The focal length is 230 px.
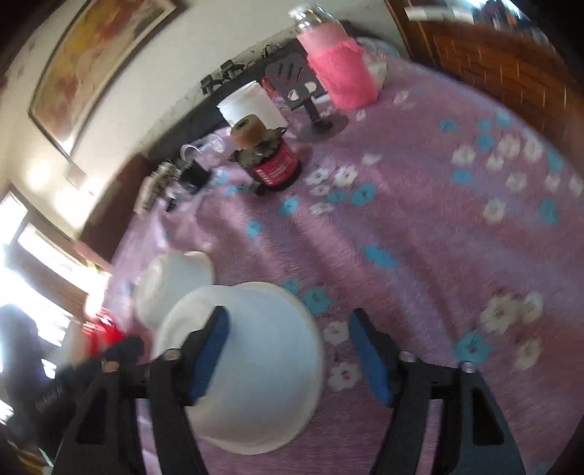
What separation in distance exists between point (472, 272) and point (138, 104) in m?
2.105

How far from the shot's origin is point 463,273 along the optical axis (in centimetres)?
11.5

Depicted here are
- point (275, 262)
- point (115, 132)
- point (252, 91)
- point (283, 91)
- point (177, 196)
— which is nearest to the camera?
point (275, 262)

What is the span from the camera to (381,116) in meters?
0.244

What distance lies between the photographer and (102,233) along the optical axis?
3.643 ft

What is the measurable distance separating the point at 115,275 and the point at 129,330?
25.9cm

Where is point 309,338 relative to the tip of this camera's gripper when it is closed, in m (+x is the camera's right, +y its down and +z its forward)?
(0.013, 0.020, 0.011)

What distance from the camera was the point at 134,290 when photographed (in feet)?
1.123

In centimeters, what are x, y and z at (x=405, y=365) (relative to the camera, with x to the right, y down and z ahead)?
(4.4, 4.2, 6.8)

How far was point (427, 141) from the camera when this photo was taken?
18.2 centimetres

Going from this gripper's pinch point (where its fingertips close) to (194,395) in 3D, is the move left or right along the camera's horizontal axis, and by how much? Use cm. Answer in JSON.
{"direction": "left", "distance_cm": 3.6}

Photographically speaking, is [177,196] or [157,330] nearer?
[157,330]

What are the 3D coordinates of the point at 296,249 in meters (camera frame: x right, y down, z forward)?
(0.007, -0.002, 0.200)

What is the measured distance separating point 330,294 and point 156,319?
0.616 ft

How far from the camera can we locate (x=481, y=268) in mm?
109

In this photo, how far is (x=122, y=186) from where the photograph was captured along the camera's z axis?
1315 millimetres

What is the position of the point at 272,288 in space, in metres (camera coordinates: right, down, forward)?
(-0.013, 0.029, 0.179)

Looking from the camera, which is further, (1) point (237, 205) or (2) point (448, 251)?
(1) point (237, 205)

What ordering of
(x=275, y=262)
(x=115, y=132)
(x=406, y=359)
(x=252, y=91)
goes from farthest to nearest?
1. (x=115, y=132)
2. (x=252, y=91)
3. (x=275, y=262)
4. (x=406, y=359)

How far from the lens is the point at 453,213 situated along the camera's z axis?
0.138 meters

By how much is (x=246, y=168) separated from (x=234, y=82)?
1347 mm

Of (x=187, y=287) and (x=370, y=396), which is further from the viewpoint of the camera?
(x=187, y=287)

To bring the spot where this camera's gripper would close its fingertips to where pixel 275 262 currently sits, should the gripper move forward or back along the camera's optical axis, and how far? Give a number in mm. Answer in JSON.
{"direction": "forward", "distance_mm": 76}

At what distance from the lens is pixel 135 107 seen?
122.0 centimetres

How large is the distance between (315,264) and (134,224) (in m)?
0.667

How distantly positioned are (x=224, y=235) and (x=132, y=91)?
6.232 feet

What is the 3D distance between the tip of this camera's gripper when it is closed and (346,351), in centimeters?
4.7
